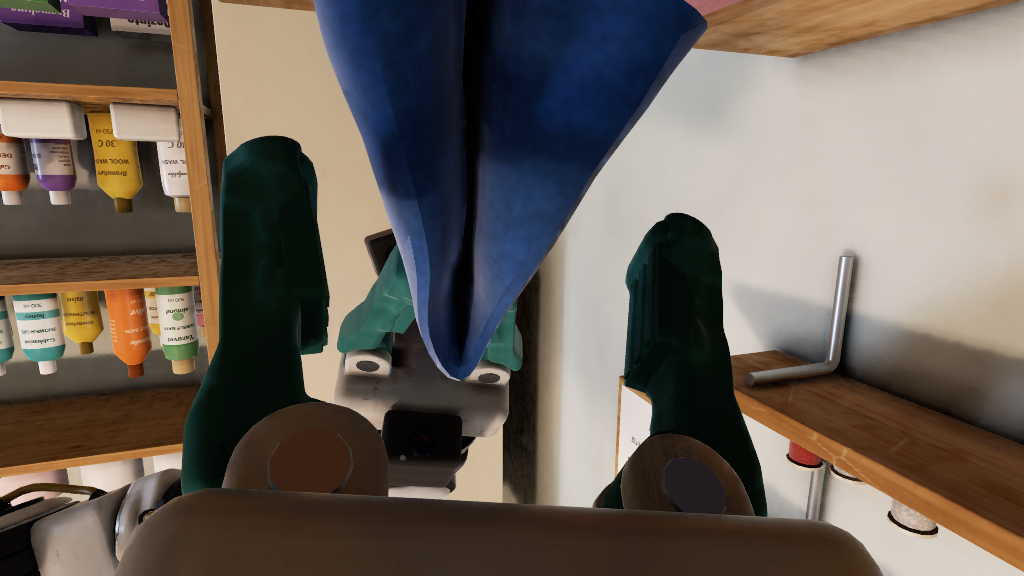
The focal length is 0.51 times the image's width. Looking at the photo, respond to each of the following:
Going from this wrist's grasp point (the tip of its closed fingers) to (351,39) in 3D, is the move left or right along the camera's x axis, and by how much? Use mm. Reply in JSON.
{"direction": "left", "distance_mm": 23}

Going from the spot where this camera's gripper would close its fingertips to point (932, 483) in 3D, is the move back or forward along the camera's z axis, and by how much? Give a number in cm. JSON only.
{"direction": "forward", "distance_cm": 22.8}

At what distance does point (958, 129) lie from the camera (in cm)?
43.2

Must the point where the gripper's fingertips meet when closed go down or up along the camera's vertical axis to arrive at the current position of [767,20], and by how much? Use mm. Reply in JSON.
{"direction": "up", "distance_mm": 201}

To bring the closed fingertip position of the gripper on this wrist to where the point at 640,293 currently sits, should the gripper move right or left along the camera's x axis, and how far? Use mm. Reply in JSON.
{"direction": "right", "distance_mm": 33}

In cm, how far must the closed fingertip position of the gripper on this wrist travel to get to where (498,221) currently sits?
0.7

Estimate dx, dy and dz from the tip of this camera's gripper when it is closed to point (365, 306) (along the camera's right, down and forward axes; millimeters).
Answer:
(-48, 23, 75)

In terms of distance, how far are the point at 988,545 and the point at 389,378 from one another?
0.36 meters

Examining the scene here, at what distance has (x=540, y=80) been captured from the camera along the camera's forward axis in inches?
4.32

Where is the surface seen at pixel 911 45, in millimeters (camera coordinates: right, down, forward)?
(344, -209, 462)

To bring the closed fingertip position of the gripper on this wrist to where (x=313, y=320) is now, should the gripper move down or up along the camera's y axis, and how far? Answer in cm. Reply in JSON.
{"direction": "down", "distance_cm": 2.2}

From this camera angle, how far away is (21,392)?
4.292ft

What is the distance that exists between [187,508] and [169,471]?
16.40 inches

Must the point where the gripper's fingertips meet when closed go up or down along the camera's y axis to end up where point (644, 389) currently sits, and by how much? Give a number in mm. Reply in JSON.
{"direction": "down", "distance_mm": 36}

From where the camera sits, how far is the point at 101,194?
1.28 meters

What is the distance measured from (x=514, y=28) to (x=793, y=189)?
570mm

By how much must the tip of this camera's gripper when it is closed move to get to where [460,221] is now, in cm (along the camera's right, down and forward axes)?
(-0.7, -0.1, 1.4)

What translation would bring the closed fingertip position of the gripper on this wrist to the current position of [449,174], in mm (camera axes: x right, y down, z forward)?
(-8, -10, 0)

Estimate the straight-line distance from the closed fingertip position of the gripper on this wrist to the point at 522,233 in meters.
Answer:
0.01

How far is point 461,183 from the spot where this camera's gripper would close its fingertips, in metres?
0.01
